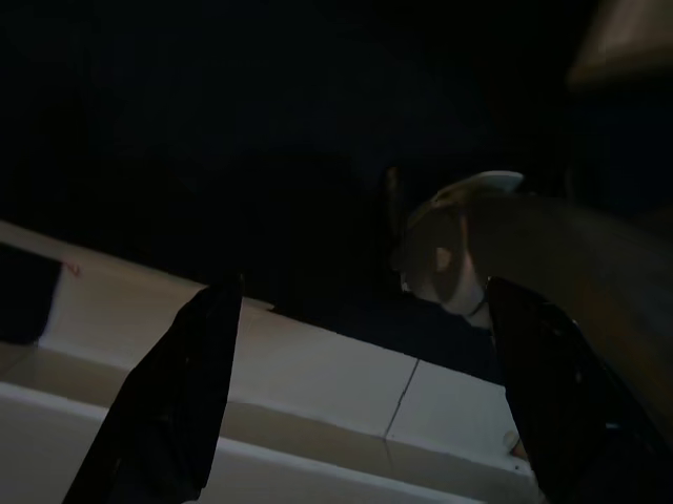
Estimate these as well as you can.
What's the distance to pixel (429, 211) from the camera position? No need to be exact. 31 cm
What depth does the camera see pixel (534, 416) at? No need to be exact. 9 cm
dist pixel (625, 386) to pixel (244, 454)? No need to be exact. 48 cm
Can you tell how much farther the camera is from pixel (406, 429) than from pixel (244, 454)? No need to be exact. 17 cm
